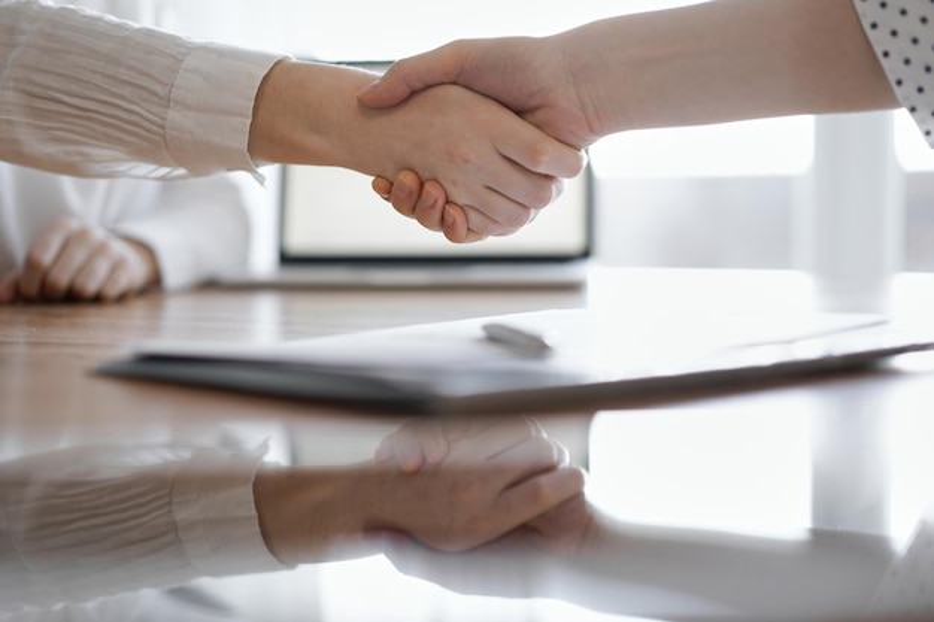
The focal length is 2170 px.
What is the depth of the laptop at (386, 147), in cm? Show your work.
Endpoints: (249, 154), (581, 156)
True size ≈ 25.1 cm
Size in the image = √((581 − 249)² + (156 − 154)²) = 332 px
Distance from the camera = focal length × true size ÷ size in the image = 2170 × 25.1 ÷ 332 = 164.1 cm
